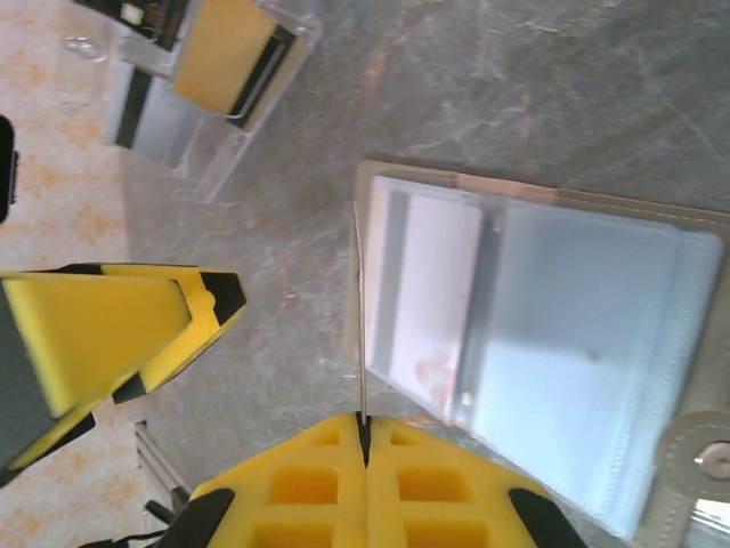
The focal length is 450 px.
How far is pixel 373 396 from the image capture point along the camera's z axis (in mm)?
238

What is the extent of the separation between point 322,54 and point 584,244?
176 mm

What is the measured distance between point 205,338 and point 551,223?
0.142 meters

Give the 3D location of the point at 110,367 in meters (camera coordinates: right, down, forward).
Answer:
(-0.066, 0.024, 0.112)

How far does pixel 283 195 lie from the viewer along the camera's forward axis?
287 mm

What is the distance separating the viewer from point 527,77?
15.3 centimetres

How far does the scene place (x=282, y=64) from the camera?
259 mm

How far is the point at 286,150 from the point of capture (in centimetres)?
27.9

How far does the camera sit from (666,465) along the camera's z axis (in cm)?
12.9

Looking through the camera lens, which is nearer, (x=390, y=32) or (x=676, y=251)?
(x=676, y=251)

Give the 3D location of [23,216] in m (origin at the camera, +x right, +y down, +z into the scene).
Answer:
(-0.476, -0.074, 0.607)

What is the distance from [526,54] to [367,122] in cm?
8.6

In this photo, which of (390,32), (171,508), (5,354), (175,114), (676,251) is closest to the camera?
(5,354)

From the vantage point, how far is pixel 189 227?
1.404 feet

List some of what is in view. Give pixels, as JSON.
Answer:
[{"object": "clear plastic tray", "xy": [205, 91]}]

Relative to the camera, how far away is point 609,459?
0.138 meters

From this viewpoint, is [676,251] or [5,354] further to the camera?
[676,251]

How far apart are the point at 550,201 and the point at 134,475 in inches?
31.11
